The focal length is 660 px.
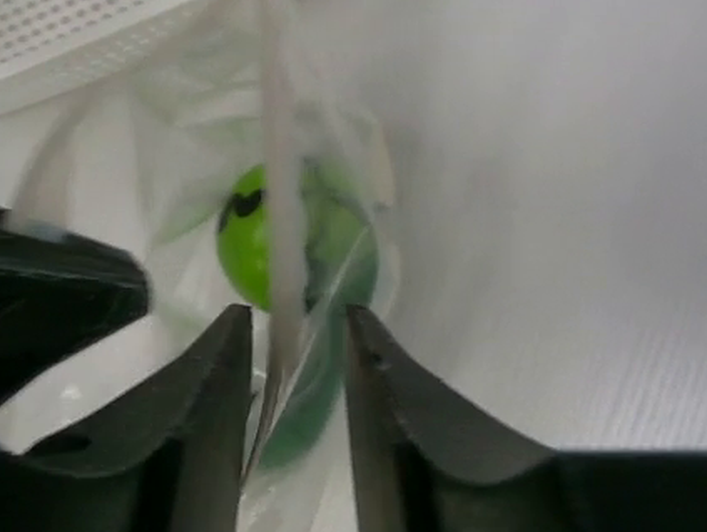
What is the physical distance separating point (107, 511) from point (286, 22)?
0.368 m

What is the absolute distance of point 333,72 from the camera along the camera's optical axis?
14.82 inches

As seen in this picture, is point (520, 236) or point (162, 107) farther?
point (162, 107)

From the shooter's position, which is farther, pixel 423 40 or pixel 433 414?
pixel 423 40

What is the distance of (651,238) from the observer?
0.335m

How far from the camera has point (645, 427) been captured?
33.2cm

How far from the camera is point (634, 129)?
340 mm

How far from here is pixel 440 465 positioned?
65 mm

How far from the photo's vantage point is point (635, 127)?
340 mm

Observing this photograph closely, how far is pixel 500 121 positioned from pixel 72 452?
32.1cm

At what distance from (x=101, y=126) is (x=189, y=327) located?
14.4cm

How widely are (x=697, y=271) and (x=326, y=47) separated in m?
0.231

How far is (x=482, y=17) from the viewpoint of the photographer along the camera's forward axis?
36.0 centimetres

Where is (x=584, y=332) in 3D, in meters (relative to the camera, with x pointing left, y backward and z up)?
(-0.116, -0.340, -0.033)

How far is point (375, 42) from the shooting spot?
1.223 ft

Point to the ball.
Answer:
(254, 241)

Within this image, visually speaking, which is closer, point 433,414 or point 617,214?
point 433,414

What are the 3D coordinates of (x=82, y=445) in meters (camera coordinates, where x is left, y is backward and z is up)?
(0.030, -0.071, -0.020)
